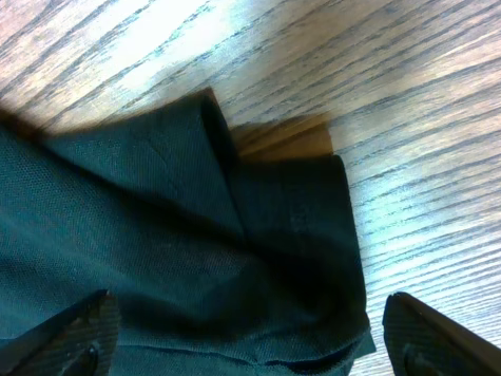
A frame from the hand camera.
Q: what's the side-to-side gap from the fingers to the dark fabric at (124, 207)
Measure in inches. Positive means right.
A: -2.0
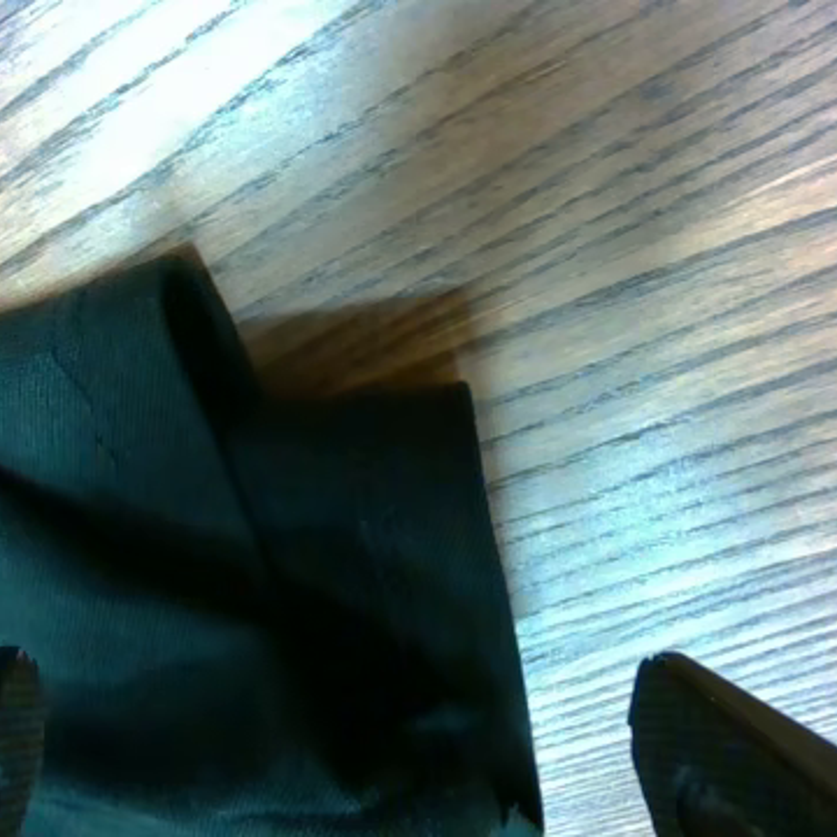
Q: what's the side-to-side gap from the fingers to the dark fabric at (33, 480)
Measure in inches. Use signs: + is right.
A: -2.3
